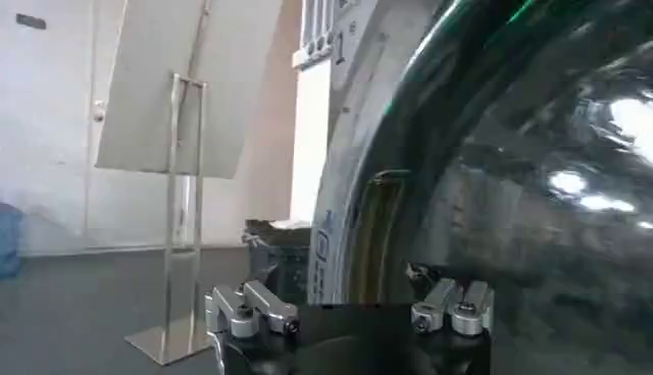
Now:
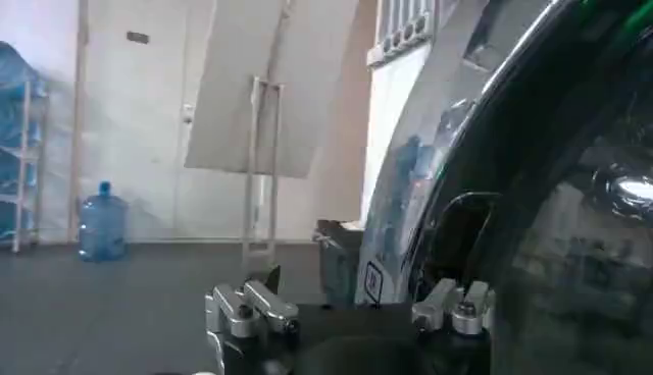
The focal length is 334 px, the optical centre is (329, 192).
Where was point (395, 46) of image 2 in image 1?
[319, 50]
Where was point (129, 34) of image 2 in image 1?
[19, 16]
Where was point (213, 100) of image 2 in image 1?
[129, 96]
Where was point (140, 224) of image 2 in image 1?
[39, 235]
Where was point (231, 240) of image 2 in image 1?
[152, 248]
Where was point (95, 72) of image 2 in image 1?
out of view
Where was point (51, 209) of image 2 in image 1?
out of view
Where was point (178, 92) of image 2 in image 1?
[85, 87]
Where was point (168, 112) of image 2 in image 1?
[74, 109]
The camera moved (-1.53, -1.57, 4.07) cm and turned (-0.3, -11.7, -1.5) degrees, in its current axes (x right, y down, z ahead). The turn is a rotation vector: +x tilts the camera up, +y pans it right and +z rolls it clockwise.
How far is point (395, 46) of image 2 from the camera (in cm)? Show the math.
In image 1: (319, 50)
Lens distortion: small
With the camera's turn undone = (319, 50) rotated by (0.3, 11.7, 1.5) degrees = (392, 46)
Parallax in x = 392 - 395 = -3 px, too small to triangulate
Depth by eye ≈ 171.3 cm
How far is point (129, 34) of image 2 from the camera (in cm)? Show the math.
In image 1: (19, 16)
Lens distortion: small
With the camera's turn undone = (19, 16) rotated by (0.3, 11.7, 1.5) degrees = (130, 33)
Parallax in x = 130 - 129 = 1 px, too small to triangulate
Depth by eye ≈ 259.0 cm
